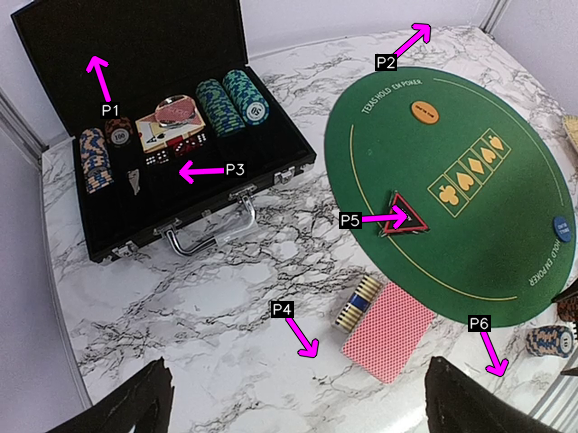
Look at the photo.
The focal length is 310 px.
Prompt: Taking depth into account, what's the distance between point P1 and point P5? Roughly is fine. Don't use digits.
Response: Forty-five centimetres

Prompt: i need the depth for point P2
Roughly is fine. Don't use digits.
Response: Sixty-one centimetres

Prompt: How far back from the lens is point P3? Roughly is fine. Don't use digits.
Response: Thirty-six centimetres

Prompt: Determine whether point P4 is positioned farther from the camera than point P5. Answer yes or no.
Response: No

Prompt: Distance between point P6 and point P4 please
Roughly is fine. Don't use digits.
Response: Twenty-four centimetres

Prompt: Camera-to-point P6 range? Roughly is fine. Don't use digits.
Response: Twenty-nine centimetres

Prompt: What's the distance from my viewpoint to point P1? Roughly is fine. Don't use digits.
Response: Thirty centimetres

